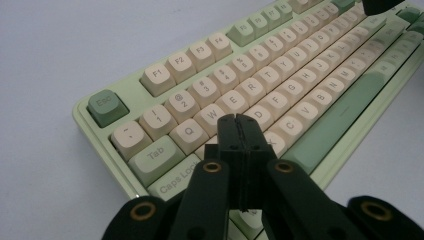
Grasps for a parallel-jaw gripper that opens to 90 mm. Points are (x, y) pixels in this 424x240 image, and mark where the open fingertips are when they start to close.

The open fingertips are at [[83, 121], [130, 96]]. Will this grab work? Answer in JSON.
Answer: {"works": true}

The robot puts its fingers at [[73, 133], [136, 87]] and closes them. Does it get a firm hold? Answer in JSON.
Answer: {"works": true}

